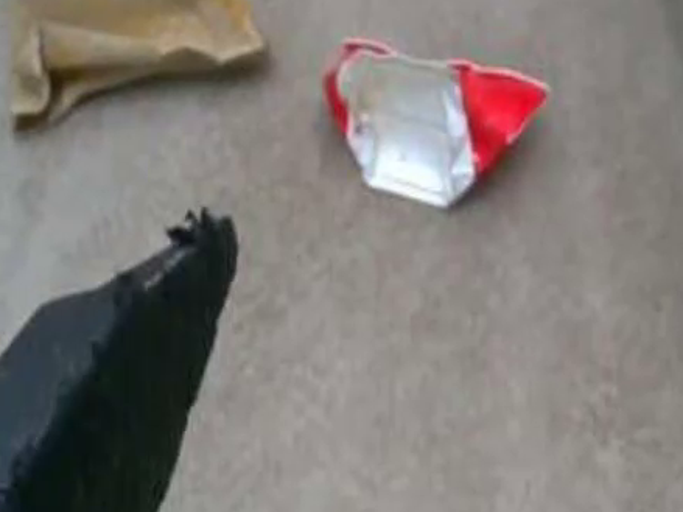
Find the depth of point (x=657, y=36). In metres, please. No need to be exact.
about 0.59 metres
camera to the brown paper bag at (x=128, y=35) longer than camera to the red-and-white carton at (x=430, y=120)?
yes
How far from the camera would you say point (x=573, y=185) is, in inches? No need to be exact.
about 20 inches
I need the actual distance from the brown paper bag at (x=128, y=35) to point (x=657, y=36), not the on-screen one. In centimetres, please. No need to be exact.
about 41 centimetres
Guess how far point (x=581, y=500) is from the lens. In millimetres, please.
about 387 millimetres
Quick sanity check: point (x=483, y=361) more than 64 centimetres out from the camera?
no
